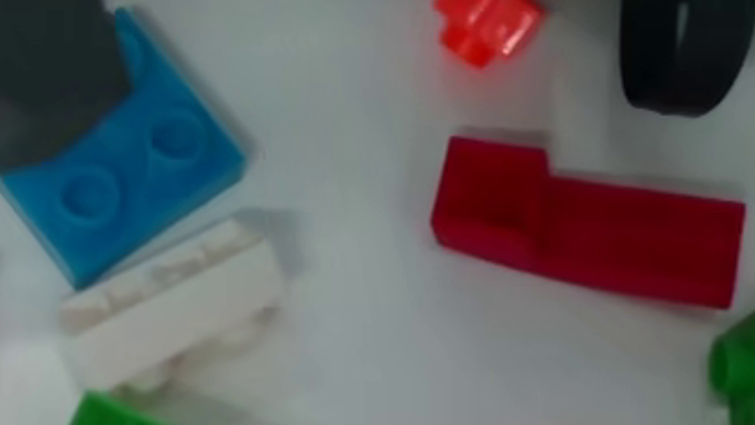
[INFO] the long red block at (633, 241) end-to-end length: 1.9 inches
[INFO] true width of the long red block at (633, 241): 0.7 inches
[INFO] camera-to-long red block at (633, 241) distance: 8.6 inches
